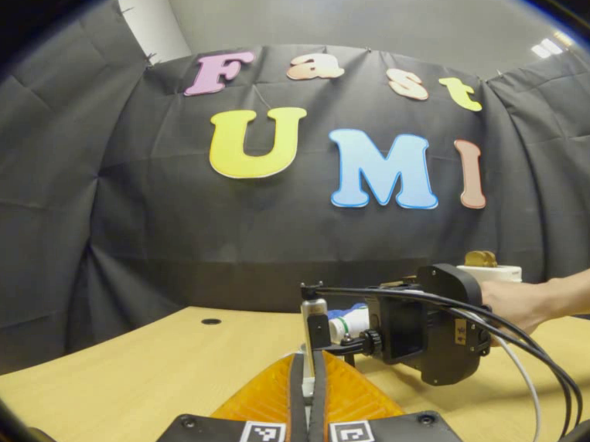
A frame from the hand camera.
I wonder if the wooden table seen at (133, 381) is further away from the camera than pixel (338, 260).
Nope.
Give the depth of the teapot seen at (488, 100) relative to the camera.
This image doesn't seem to have a teapot in it.
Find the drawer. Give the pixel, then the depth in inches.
I don't see the drawer anywhere in the frame.
How far into the scene is pixel (509, 232), counting from the camera?
About 29 inches.
